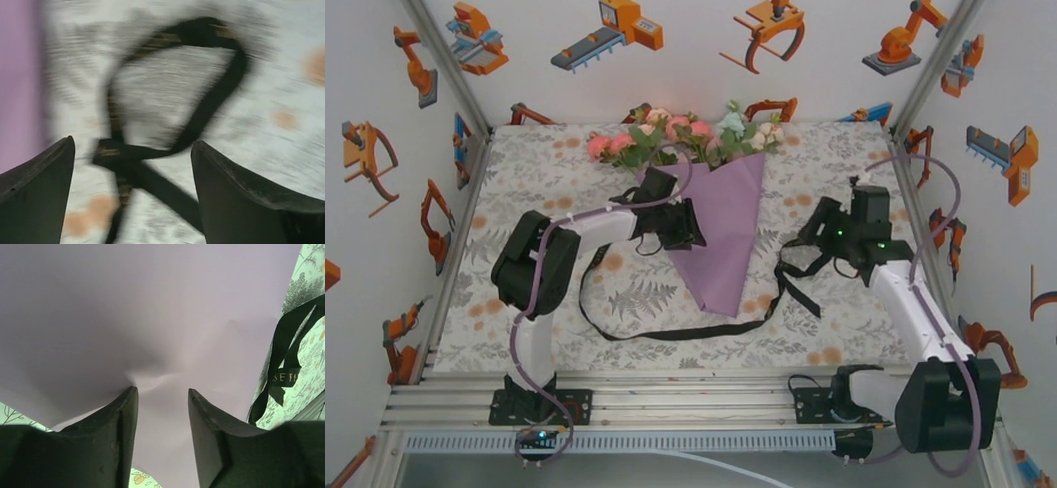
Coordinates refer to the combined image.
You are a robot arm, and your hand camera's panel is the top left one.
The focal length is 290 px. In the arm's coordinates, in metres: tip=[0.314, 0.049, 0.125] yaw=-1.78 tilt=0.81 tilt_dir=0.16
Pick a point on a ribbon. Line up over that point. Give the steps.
Ribbon: pixel (178, 102)
Spot straight below the gripper: (181, 113)
Offset right in the image: about -0.003 m
Offset up in the image: about 0.011 m
Image right, in the arm's axes = (cos(yaw), sin(yaw)) = (cos(-1.78), sin(-1.78)) = (-0.208, -0.978)
Image up, in the arm's axes = (-sin(yaw), cos(yaw)) = (0.978, -0.208)
Move = offset right * image right + offset up * image up = -0.003 * (-0.208, -0.978) + 0.011 * (0.978, -0.208) = (0.011, 0.001) m
Goal = tip + move = (0.314, 0.049) + (0.011, 0.001) = (0.325, 0.050) m
Length of the move = sqrt(0.011^2 + 0.001^2) = 0.011 m
Lined up before the move (within 0.02 m)? 0.011 < 0.02, so yes
